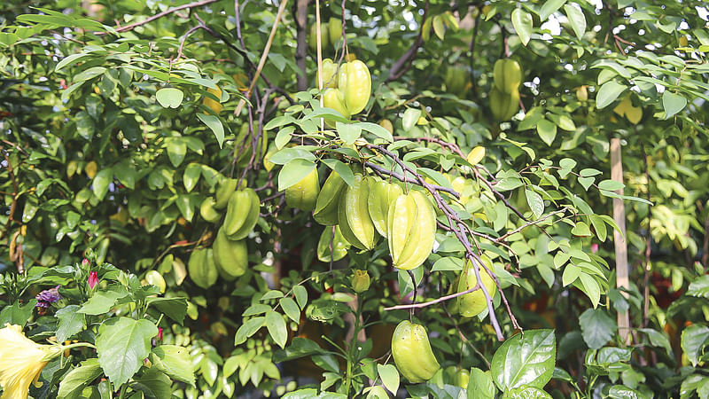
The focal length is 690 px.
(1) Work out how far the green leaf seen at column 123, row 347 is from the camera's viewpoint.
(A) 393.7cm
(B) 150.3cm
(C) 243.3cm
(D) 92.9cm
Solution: (D) 92.9cm
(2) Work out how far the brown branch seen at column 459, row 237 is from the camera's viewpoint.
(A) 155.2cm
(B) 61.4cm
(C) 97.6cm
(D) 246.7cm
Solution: (C) 97.6cm
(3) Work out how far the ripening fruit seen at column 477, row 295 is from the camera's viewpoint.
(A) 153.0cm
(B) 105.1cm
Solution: (B) 105.1cm
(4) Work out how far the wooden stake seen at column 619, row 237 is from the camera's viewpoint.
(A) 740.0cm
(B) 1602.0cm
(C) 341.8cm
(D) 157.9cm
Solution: (D) 157.9cm
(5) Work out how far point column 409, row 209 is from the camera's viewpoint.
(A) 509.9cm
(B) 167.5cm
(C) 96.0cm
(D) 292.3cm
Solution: (C) 96.0cm
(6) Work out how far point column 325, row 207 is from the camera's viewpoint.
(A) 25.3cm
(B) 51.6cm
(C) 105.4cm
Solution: (C) 105.4cm
